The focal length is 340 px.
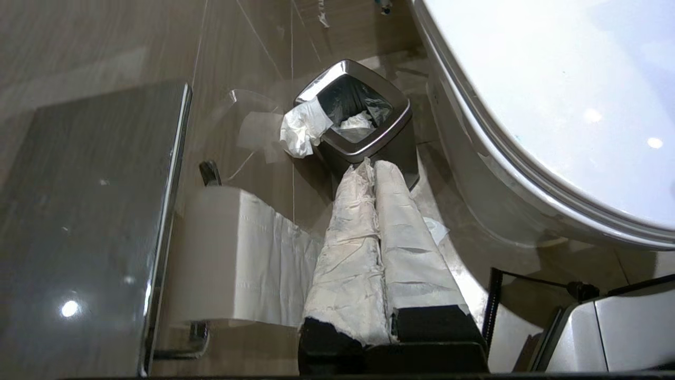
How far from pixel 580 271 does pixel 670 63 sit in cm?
47.1

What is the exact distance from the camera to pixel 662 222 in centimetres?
31.9

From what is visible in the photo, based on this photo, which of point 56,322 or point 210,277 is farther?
point 210,277

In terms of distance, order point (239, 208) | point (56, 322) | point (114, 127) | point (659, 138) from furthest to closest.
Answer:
point (659, 138) → point (239, 208) → point (114, 127) → point (56, 322)

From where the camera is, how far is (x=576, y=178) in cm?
35.8

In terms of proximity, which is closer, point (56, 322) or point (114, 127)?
point (56, 322)

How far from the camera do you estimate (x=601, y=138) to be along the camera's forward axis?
36.7 cm

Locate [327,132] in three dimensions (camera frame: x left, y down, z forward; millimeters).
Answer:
(25, -130, 687)

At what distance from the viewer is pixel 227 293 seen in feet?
0.768

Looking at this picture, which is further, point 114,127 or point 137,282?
point 114,127

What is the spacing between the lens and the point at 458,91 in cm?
48.9

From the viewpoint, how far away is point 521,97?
41.3cm

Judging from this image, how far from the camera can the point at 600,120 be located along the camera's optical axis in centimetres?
37.5

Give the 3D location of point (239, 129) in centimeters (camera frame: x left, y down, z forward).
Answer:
(14.6, -9.8, 49.1)

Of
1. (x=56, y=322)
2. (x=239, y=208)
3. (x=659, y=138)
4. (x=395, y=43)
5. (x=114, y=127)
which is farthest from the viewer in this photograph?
(x=395, y=43)

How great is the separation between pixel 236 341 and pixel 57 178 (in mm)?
261

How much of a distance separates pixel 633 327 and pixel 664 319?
1.52 inches

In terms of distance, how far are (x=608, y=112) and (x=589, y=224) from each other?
0.130m

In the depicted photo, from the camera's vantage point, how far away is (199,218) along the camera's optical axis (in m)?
0.262

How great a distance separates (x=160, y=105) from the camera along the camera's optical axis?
194 mm

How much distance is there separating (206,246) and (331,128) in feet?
1.606

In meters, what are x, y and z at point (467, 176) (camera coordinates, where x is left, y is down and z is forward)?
(-0.294, -0.048, 0.781)

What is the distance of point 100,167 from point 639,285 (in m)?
0.657
